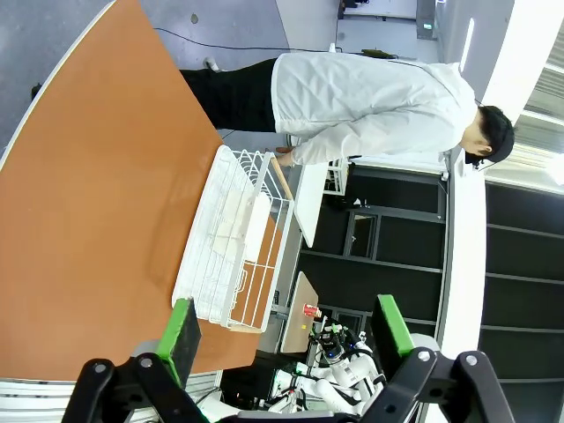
Question: How much is the distance from the spot at pixel (226, 76) to the table @ (89, 175) (m)? Round it.
Answer: 0.81 metres

Question: For this photo, is the spot at pixel (483, 232) or the table @ (89, 175) closer to the camera?
Answer: The table @ (89, 175)

Question: Which one's nearer, the spot at pixel (226, 76) or the spot at pixel (475, 279)?
Answer: The spot at pixel (226, 76)

